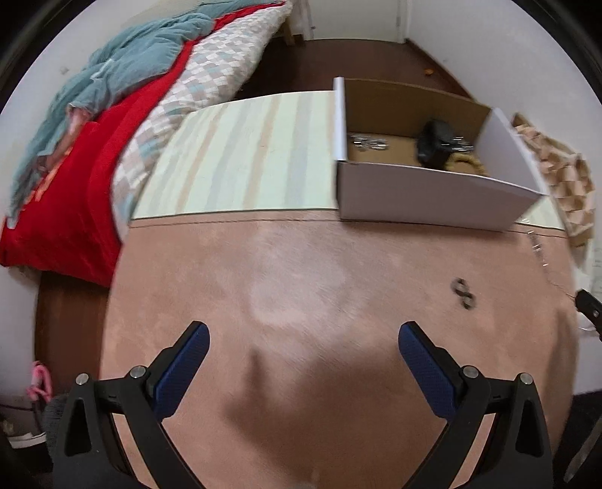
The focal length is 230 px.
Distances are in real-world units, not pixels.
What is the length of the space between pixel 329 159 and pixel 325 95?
0.448ft

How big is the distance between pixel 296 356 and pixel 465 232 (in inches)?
7.11

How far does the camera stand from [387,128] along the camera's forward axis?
0.212m

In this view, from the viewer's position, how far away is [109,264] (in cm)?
29.3

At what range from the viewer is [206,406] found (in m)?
0.145

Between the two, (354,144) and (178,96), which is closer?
(354,144)

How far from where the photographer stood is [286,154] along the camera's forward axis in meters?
0.227

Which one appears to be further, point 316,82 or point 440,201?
point 316,82

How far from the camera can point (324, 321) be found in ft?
0.534

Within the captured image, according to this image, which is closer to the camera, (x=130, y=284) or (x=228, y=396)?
(x=228, y=396)

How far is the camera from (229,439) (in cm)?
13.4

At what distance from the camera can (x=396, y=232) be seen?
0.181 metres

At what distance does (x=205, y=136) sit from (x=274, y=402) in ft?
1.016

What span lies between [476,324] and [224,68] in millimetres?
596

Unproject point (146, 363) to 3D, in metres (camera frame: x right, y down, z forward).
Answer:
(-0.146, 0.101, 0.162)

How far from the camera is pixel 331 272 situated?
0.176 meters

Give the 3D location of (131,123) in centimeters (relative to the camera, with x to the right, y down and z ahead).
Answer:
(-26.2, -20.2, 23.6)
